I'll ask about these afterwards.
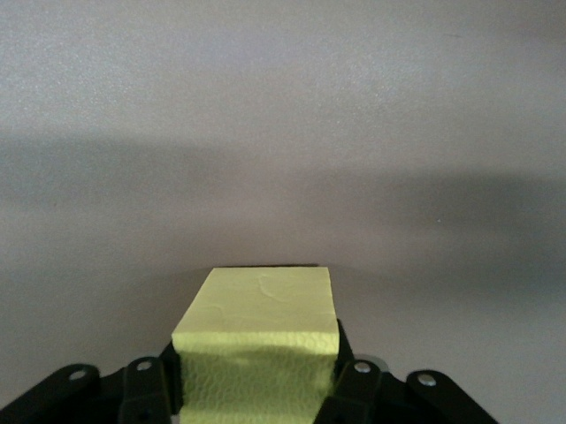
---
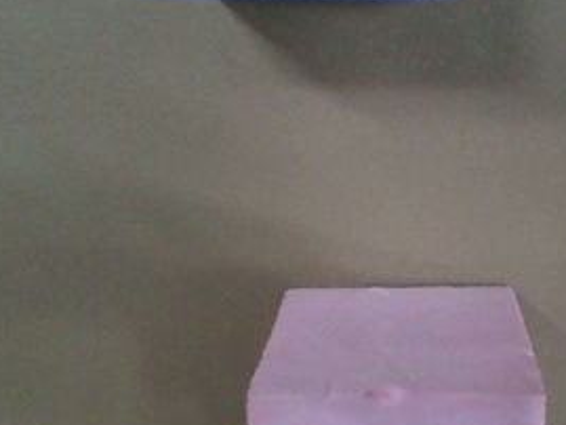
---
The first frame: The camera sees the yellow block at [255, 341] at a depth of 0.121 m.
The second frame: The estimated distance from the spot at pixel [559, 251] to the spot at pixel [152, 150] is 0.110 m.
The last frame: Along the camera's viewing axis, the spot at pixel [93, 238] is 0.229 m out.
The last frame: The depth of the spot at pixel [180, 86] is 0.213 m.
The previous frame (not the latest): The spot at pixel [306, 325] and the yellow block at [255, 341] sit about 0.019 m from each other.
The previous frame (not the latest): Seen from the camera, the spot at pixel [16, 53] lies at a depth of 0.151 m.
